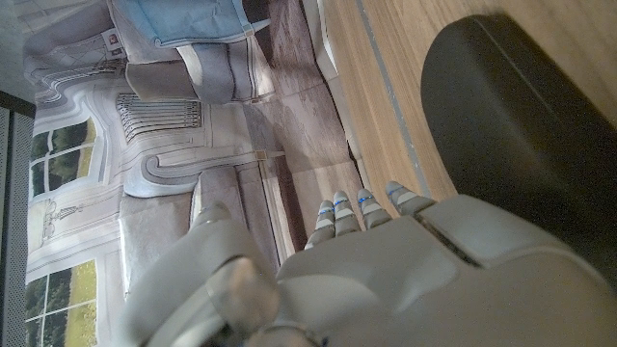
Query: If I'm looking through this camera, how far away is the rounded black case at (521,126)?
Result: 93 mm
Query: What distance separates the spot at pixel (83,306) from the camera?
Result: 438 mm
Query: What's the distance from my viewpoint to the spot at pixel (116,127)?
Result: 526 mm
